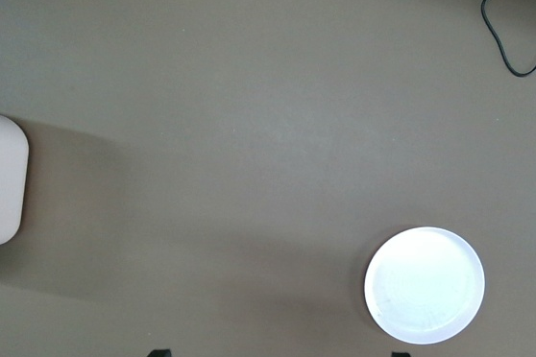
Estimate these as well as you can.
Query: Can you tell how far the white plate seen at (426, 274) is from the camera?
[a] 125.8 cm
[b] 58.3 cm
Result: [b]
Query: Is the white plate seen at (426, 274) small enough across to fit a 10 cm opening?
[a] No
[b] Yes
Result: [a]
